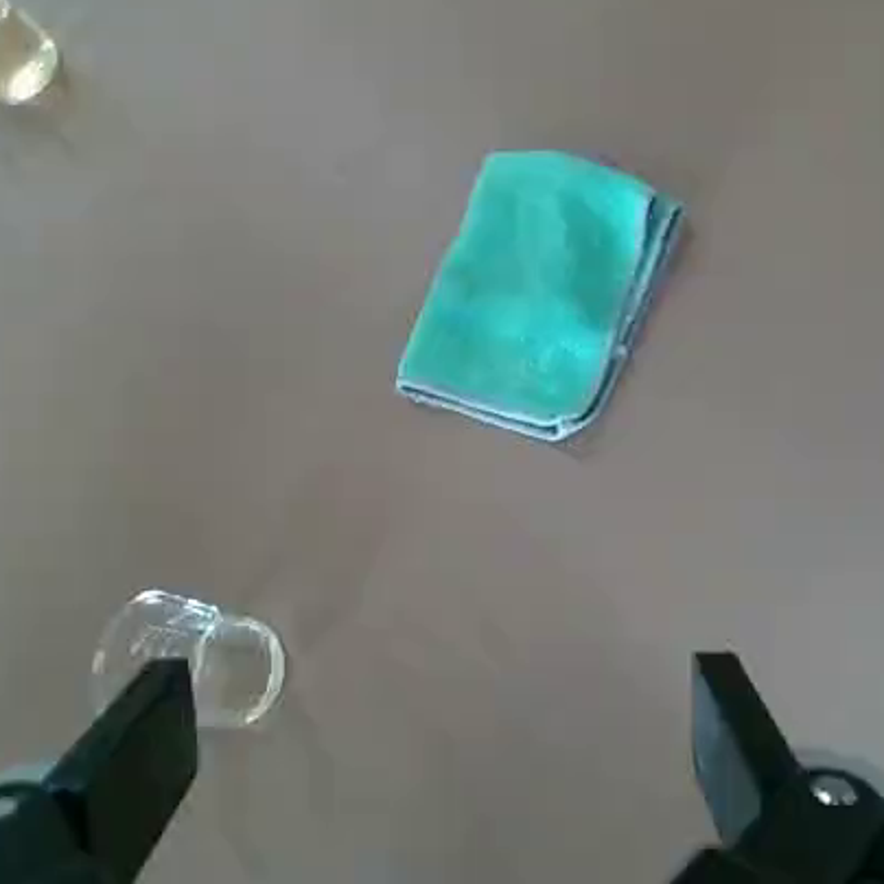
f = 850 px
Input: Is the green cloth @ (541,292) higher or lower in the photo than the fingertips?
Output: higher
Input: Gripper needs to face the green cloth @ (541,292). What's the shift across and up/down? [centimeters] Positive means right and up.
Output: [+3.0, +5.8]
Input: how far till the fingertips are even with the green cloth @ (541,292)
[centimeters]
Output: 29.4
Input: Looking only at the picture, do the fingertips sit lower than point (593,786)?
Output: no
